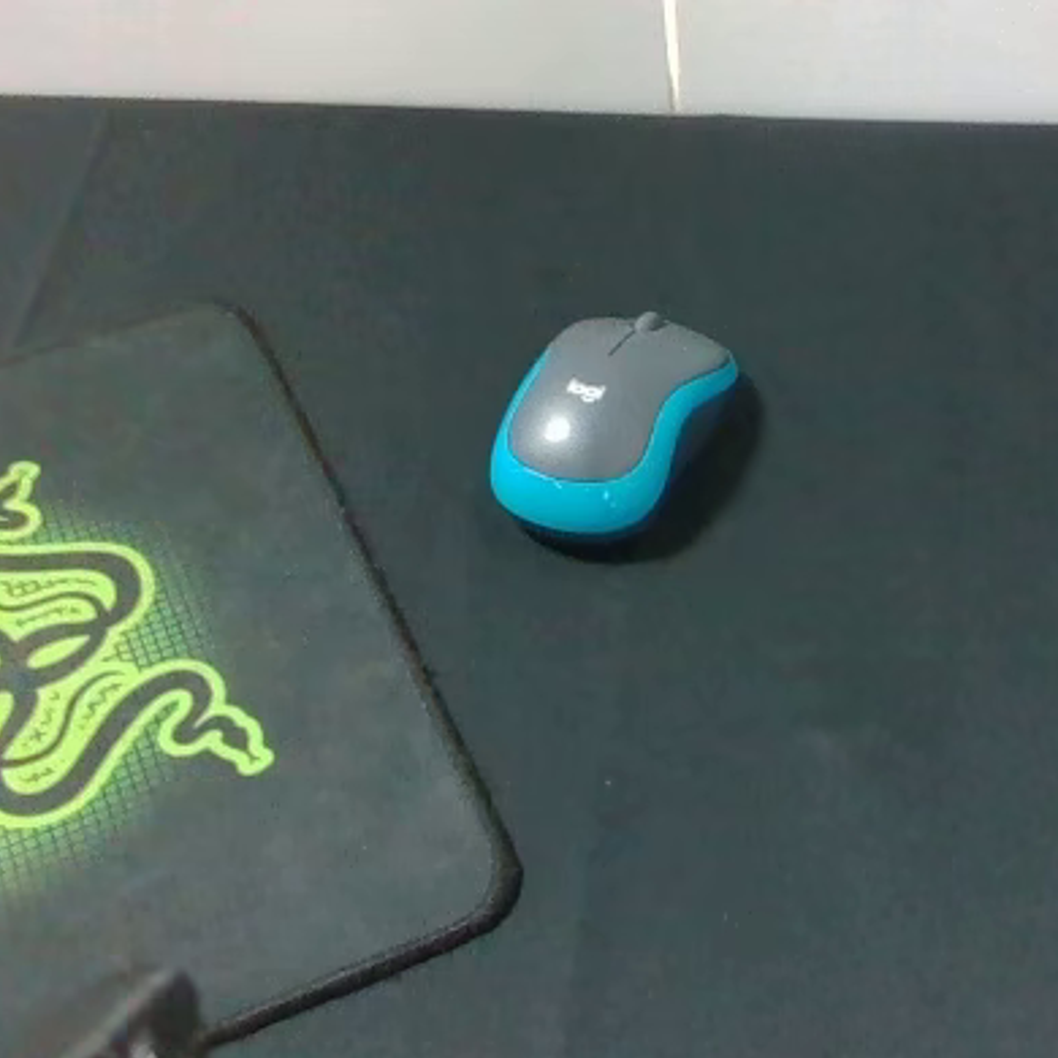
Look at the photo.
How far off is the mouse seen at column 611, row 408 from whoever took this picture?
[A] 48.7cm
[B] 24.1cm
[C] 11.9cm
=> A
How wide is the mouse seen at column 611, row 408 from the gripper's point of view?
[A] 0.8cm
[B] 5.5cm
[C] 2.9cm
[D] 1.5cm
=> B
